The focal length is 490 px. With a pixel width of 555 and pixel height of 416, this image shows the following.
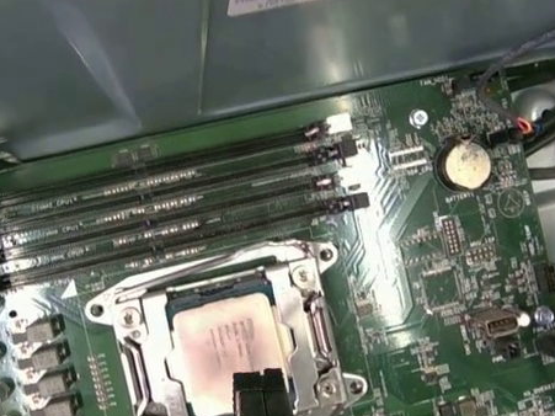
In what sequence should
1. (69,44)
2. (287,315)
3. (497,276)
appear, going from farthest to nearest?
(497,276) > (287,315) > (69,44)

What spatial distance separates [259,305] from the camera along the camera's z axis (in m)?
0.190

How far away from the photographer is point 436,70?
0.685 ft

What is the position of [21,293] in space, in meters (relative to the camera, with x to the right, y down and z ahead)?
(-0.099, 0.033, 0.181)

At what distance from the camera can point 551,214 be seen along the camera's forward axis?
0.239 meters

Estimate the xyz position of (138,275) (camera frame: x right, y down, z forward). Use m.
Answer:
(-0.055, 0.026, 0.189)

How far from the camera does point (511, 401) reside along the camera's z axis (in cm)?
21.8

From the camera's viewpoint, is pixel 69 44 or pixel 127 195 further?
pixel 127 195

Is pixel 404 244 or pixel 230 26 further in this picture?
pixel 404 244

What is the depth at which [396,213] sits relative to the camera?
8.24 inches

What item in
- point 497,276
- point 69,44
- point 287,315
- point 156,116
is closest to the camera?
point 69,44

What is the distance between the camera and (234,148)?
0.640ft

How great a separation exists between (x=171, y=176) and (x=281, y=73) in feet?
0.213

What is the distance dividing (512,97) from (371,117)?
7.8cm

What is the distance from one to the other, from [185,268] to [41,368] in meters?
0.065

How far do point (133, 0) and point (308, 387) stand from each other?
0.160 m

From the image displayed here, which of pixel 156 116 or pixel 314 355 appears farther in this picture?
pixel 314 355

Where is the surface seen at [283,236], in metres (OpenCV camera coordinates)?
(0.002, 0.012, 0.199)

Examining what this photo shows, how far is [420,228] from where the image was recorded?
211 mm

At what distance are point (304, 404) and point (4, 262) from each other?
12.8cm

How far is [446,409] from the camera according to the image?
21.1cm

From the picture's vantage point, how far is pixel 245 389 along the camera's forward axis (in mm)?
141

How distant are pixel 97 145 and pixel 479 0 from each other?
13.9cm
